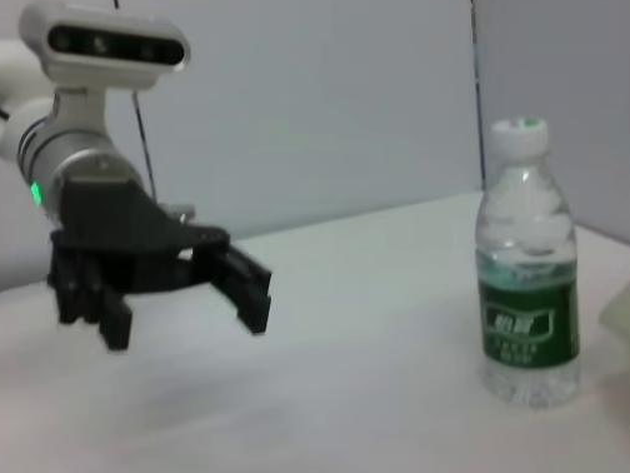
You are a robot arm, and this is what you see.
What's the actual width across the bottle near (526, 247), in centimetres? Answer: 5.7 centimetres
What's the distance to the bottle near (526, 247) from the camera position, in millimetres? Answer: 450 millimetres
